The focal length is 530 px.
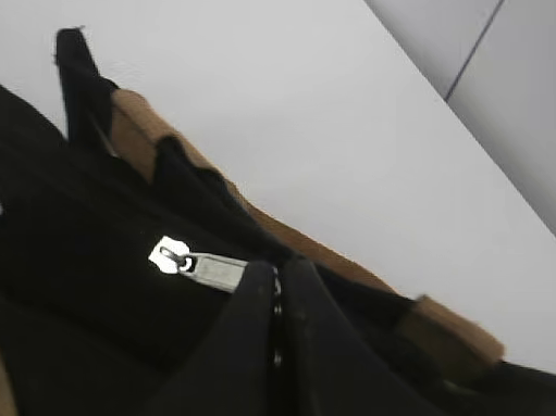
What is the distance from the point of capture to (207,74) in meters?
0.426

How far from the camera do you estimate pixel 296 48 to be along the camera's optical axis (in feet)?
1.476

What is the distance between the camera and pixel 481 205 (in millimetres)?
381

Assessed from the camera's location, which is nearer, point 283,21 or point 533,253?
point 533,253

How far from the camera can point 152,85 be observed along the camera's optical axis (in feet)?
1.363

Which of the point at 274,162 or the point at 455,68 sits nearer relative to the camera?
the point at 274,162

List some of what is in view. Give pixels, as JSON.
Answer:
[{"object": "zipper", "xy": [202, 266]}]

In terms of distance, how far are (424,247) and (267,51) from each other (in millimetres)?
209

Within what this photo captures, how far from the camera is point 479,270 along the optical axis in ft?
1.158

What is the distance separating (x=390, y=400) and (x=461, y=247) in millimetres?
311

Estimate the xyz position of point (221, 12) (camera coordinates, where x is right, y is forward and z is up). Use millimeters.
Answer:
(-49, 466, 171)

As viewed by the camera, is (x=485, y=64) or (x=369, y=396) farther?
(x=485, y=64)

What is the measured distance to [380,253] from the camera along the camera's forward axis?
1.161ft

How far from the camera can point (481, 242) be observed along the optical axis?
0.365 metres

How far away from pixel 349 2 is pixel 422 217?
229mm

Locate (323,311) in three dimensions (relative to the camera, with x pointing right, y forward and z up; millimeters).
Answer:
(8, 95, -18)

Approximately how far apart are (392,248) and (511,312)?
0.083 meters

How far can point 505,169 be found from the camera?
0.432 m
